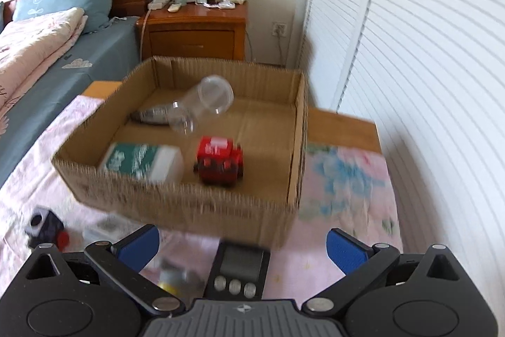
Q: If the arm must grab whichever item is horizontally nearer the left edge of the image, which does it take, the green-and-white bottle at (141, 162) or the red toy train?
A: the green-and-white bottle
Q: If the green-and-white bottle at (141, 162) gets towed away from the middle of the image, which side goes first, right or left?
A: left
Q: If the image were displayed upside down on a monitor, which of the black timer or the green-and-white bottle at (141, 162) would a viewer see further down the screen?
A: the green-and-white bottle
